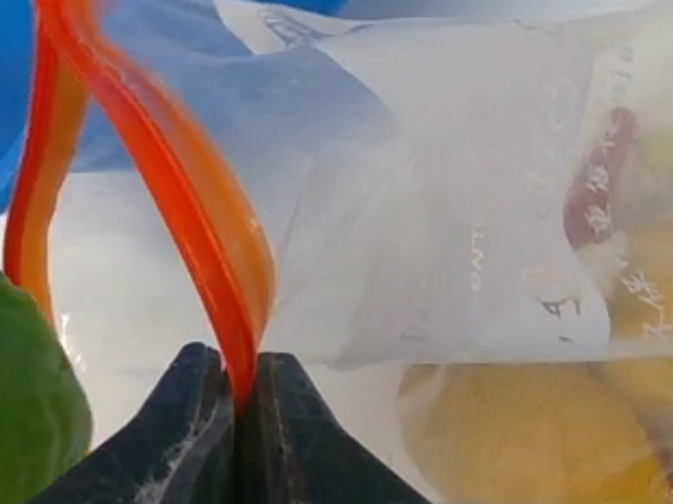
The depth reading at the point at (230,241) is 129 mm.
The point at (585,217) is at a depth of 316 mm.
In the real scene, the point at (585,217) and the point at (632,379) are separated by 55 mm, point to point.
